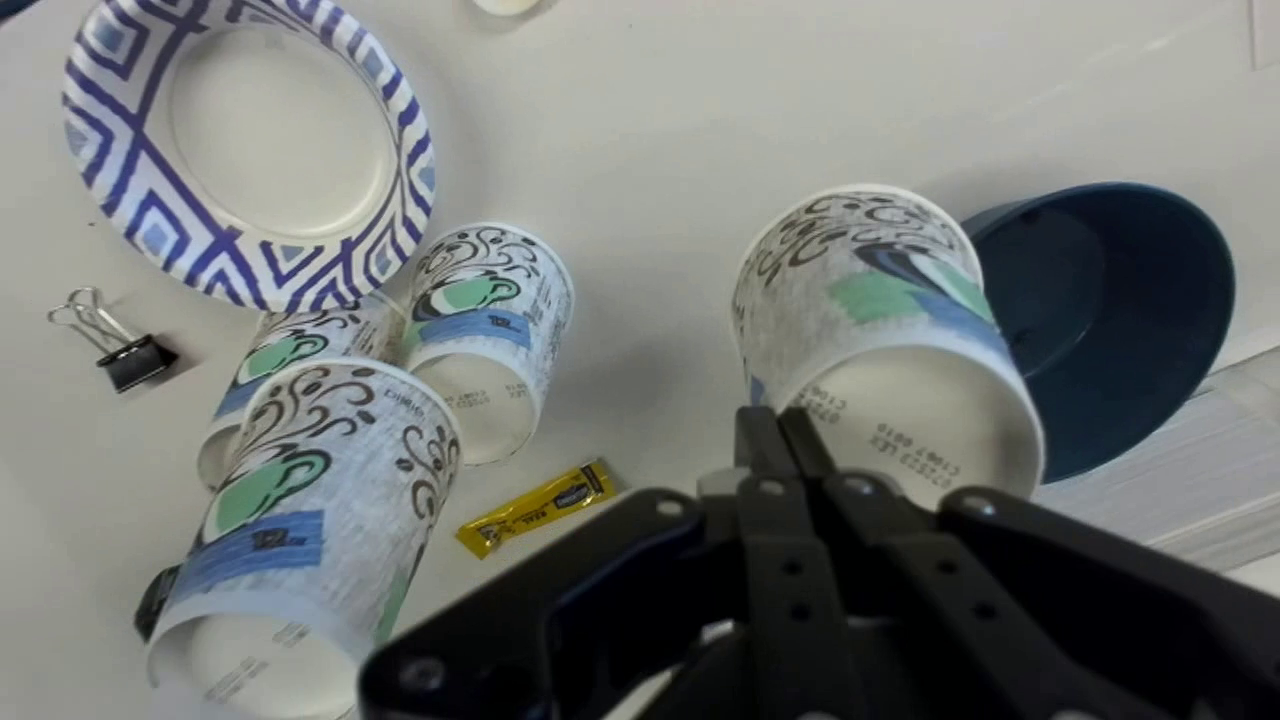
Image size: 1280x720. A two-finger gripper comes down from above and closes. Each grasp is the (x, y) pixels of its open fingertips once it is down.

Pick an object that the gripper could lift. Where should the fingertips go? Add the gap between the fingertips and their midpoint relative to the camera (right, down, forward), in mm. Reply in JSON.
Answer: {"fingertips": [[110, 327], [168, 385]], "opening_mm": 42, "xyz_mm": [-276, -5, 401]}

